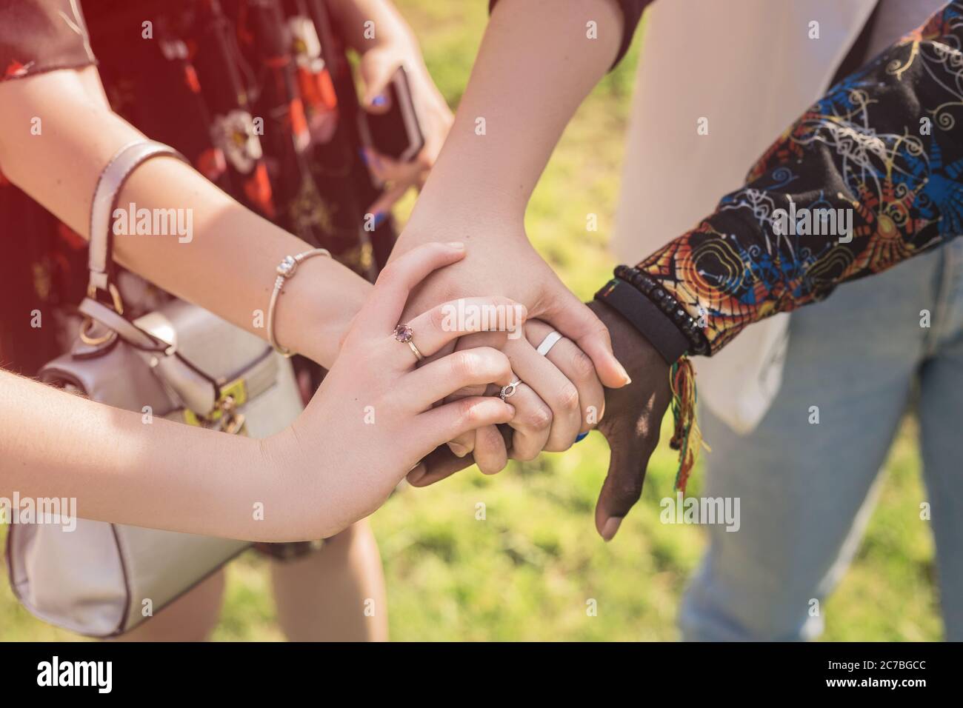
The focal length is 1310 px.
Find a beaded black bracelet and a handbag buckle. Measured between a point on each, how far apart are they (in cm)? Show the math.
Beaded black bracelet: pixel (667, 306), depth ≈ 91.9 cm
Handbag buckle: pixel (224, 410), depth ≈ 96.6 cm
Difference across the image ≈ 32.8 cm
Depth difference = 96.6 - 91.9 = 4.7 cm
Straight-line distance = sqrt(difference across the image^2 + depth difference^2) = sqrt(32.8^2 + 4.7^2) = 33.1 cm
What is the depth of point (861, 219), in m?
0.918
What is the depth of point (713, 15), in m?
1.057
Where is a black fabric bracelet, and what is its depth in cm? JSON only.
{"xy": [645, 318], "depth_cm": 92.3}
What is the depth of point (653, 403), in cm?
93.2
